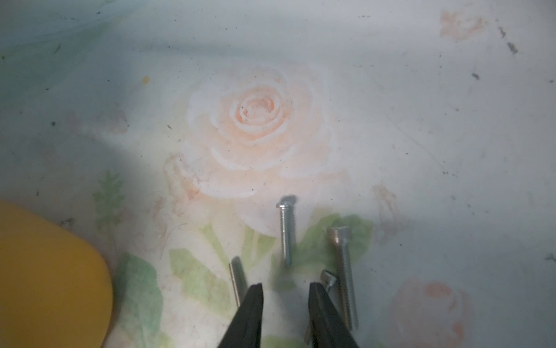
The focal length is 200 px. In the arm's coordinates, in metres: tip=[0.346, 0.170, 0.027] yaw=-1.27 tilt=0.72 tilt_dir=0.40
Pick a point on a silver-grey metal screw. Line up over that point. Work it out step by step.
Silver-grey metal screw: at (338, 233)
Going straight down, the gripper lands at: (284, 284)
Gap right in the picture ~ 0.031 m
Gap up in the picture ~ 0.026 m
Picture right, in the arm's axes = (cos(yaw), sin(yaw)) = (cos(-1.27), sin(-1.27)) = (0.296, -0.955)
Picture up, in the arm's axes = (-sin(yaw), cos(yaw)) = (0.955, 0.296)
Move = gap right * picture right + gap up * picture up = 0.031 * (0.296, -0.955) + 0.026 * (0.955, 0.296) = (0.034, -0.022) m
New position = tip + move = (0.346, 0.170) + (0.034, -0.022) = (0.380, 0.148) m
Length of the move = sqrt(0.034**2 + (-0.022)**2) = 0.040 m
Already lined up (within 0.02 m)? 0.040 >= 0.02, so no
